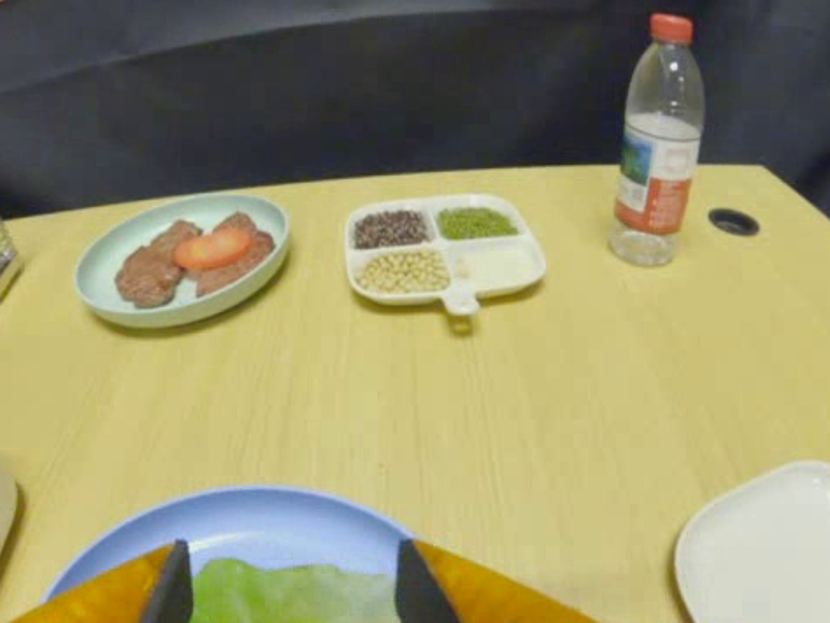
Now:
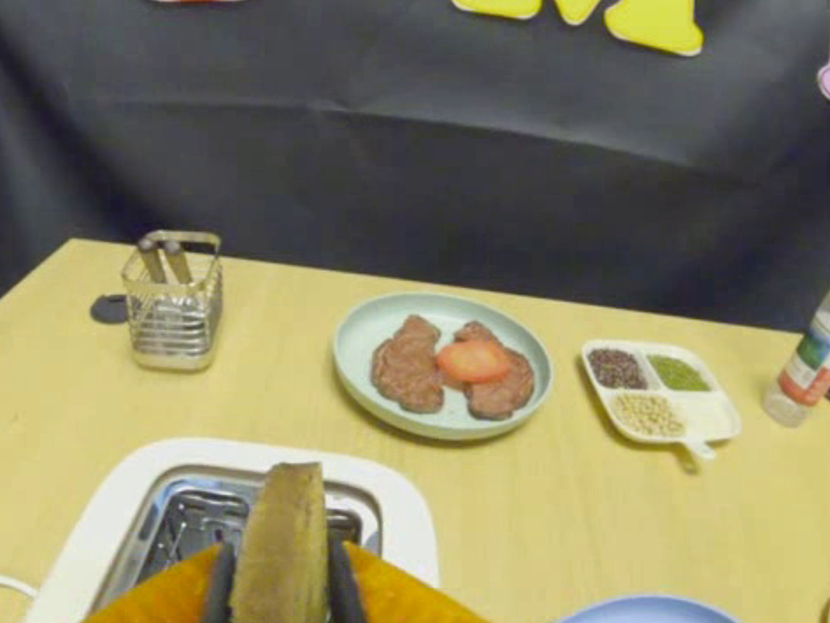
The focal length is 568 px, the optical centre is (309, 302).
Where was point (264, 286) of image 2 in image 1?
[73, 227]
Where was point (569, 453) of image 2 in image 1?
[297, 326]
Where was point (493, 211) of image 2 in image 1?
[293, 110]
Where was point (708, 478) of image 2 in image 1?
[484, 337]
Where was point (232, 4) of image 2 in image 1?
out of view
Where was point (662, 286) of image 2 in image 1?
[519, 148]
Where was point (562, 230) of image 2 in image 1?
[374, 112]
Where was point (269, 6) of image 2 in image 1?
out of view
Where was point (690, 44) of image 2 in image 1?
out of view
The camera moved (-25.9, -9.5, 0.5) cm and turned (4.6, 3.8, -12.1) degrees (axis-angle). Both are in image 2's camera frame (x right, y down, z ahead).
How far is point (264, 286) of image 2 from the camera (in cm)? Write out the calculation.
In image 1: (73, 227)
Lens distortion: too large to triangulate
Estimated depth ≈ 65.6 cm
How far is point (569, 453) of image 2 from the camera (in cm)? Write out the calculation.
In image 1: (297, 326)
Lens distortion: too large to triangulate
Estimated depth ≈ 42.0 cm
